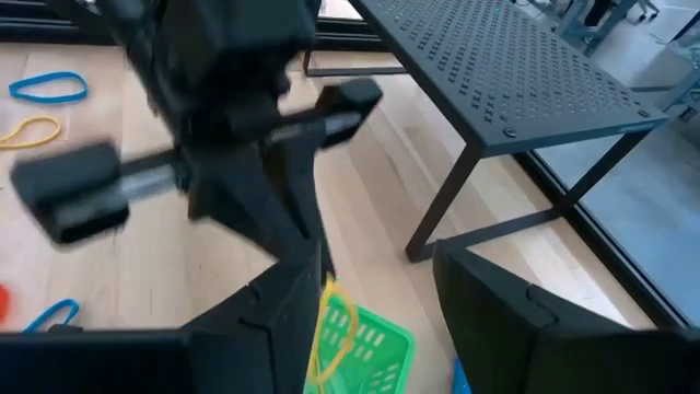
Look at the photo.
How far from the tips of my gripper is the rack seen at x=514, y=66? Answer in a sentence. The gap is 11.4 inches.
